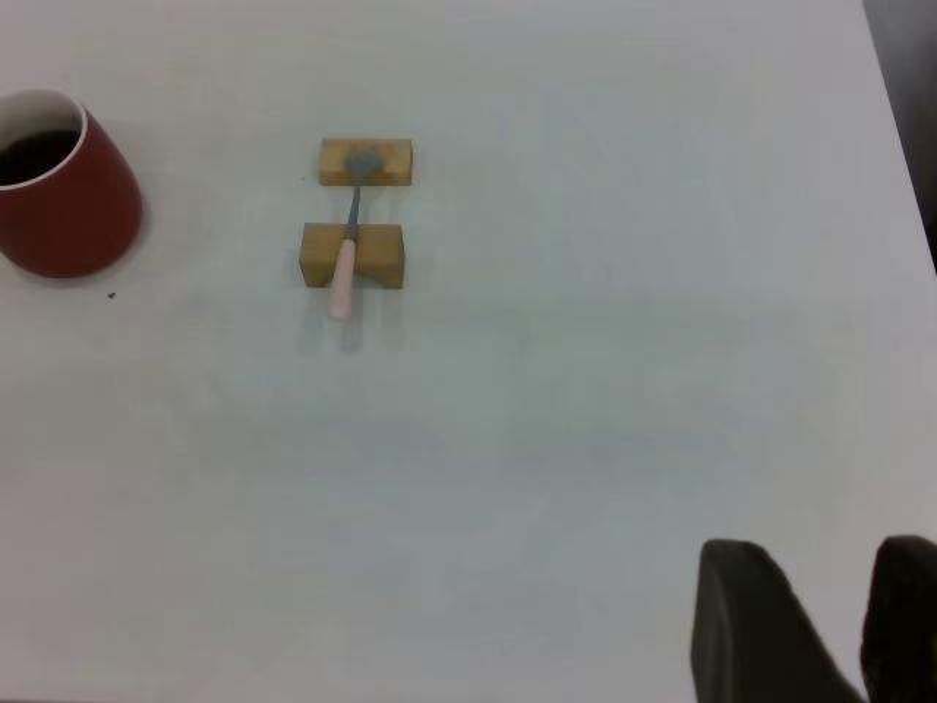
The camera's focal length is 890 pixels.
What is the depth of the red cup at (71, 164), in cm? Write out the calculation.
Actual span ≈ 10.9 cm
Edges: (71, 97), (71, 277)
Apparent span = 277 - 97 = 180 px
Depth = focal length × actual span / apparent span = 890 × 10.9 / 180 = 53.9 cm
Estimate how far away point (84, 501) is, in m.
0.49
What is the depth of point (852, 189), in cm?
60.2
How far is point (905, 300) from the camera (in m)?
0.56
